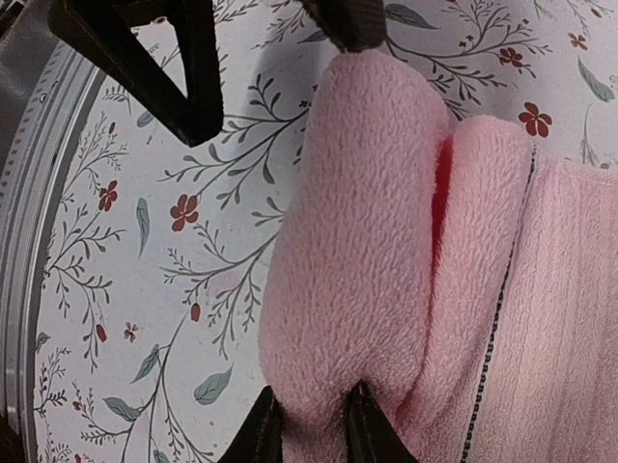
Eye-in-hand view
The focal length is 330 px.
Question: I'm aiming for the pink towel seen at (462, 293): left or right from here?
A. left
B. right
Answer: B. right

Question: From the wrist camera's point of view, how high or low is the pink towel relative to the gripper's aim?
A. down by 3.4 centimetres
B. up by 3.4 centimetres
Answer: B. up by 3.4 centimetres

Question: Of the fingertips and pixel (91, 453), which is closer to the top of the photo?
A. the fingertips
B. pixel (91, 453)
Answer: A. the fingertips

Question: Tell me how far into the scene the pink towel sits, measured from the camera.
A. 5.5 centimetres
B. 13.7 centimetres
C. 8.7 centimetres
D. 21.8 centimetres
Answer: C. 8.7 centimetres

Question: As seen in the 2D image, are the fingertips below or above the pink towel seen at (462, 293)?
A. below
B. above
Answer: A. below

